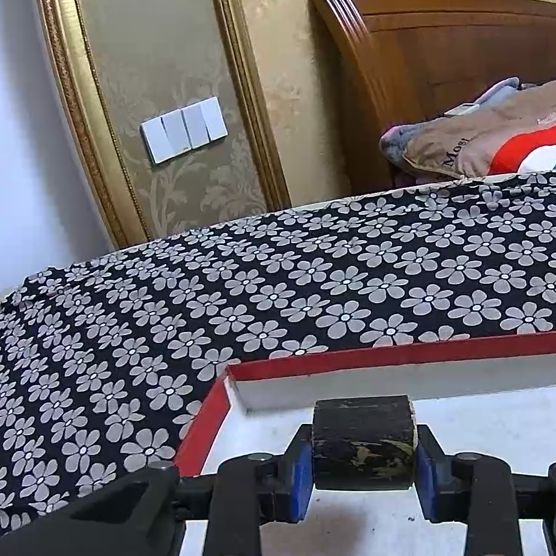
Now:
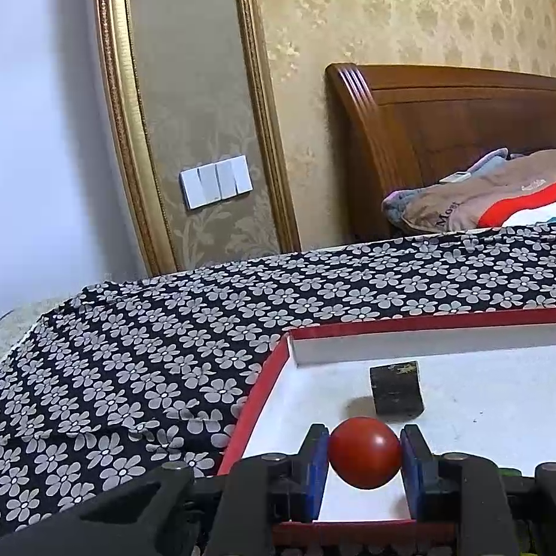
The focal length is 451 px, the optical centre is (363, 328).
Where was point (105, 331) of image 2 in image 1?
[40, 338]
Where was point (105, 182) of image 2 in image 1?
[59, 145]
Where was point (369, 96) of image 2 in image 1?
[360, 23]
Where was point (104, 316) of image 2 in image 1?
[41, 317]
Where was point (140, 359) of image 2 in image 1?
[67, 384]
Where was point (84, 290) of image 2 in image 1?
[26, 281]
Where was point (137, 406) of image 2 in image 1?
[54, 465]
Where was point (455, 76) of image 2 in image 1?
[458, 0]
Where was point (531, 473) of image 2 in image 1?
out of view
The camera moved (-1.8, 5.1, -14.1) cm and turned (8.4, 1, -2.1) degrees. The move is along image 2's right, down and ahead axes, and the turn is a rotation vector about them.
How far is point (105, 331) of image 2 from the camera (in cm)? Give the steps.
Match in image 1: (40, 338)
Lens distortion: too large to triangulate
Depth ≈ 52.6 cm
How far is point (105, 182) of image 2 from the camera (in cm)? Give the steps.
Match in image 1: (59, 145)
Lens distortion: too large to triangulate
Depth ≈ 87.2 cm
